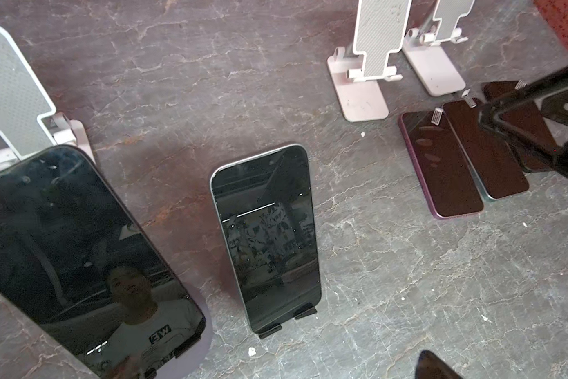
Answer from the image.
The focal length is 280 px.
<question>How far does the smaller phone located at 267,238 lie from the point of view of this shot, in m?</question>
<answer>0.203 metres</answer>
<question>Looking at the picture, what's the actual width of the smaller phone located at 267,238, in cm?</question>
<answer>6.9 centimetres</answer>
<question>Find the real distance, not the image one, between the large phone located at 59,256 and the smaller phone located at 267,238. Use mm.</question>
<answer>123 millimetres</answer>
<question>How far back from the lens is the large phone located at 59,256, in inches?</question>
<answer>5.9 inches</answer>
